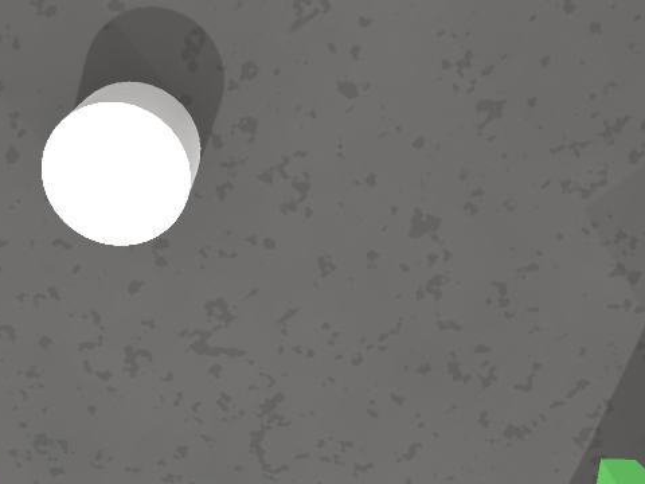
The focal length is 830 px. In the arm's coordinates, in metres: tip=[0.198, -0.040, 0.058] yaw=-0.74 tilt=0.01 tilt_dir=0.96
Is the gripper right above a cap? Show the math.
Cap: pixel (122, 164)
Where the gripper would land: (286, 185)
Error right in the image ~ -0.041 m
Error up in the image ~ 0.014 m
Image right, in the arm's axes = (cos(yaw), sin(yaw)) = (cos(-0.74), sin(-0.74)) = (0.738, -0.674)
Image up, in the arm's axes = (-sin(yaw), cos(yaw)) = (0.674, 0.738)
Move = error right * image right + error up * image up = -0.041 * (0.738, -0.674) + 0.014 * (0.674, 0.738) = (-0.021, 0.038) m
Goal = tip + move = (0.198, -0.040) + (-0.021, 0.038) = (0.177, -0.002) m
Length of the move = sqrt((-0.021)**2 + 0.038**2) = 0.043 m
Lined up (within 0.02 m)? 0.043 >= 0.02, so no
